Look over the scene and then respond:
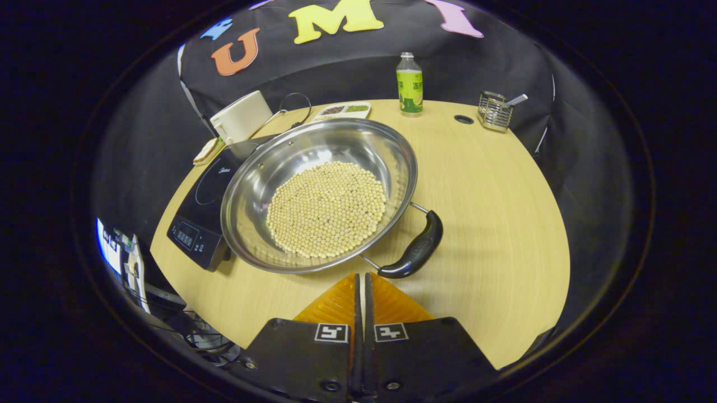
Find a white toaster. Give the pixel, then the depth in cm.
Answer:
[241,118], 42.7 cm

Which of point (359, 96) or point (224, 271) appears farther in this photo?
point (359, 96)

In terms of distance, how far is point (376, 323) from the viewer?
0.076 m

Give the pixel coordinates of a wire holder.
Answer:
[494, 111]

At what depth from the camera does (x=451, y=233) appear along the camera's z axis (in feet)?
0.683

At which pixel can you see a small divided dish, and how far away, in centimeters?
[341,110], 45.9 centimeters

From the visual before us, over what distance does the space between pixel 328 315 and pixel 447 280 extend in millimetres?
151

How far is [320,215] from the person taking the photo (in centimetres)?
24.2

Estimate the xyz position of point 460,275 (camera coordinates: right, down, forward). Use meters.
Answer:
(0.117, 0.092, 0.172)

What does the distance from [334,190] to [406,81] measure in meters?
0.344

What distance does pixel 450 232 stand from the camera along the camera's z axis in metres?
0.210

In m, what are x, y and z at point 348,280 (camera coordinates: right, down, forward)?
(-0.009, 0.065, 0.127)

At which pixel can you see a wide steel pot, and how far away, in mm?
(319, 193), 264 mm

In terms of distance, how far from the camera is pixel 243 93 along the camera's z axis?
55.3cm

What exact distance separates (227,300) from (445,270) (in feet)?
1.062

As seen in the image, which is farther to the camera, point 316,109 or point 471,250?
point 316,109

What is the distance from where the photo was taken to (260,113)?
51.6 centimetres

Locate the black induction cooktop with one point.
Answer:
[201, 210]

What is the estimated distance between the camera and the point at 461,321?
0.447 ft

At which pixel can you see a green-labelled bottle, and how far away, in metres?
[410,85], 0.323 metres

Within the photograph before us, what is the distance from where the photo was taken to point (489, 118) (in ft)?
1.005

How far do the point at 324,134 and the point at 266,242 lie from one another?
8.42 inches

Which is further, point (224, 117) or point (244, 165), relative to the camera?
point (224, 117)
